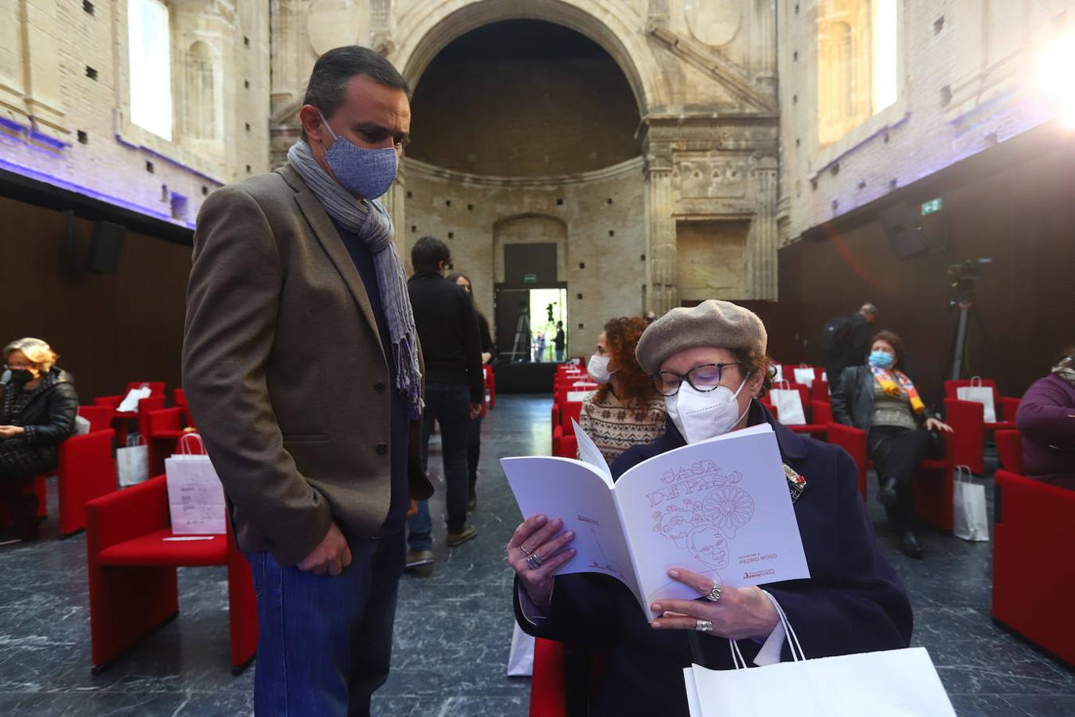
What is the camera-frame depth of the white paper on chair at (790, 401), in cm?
440.2
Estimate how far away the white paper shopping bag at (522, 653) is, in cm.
223.2
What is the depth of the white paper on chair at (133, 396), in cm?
592.6
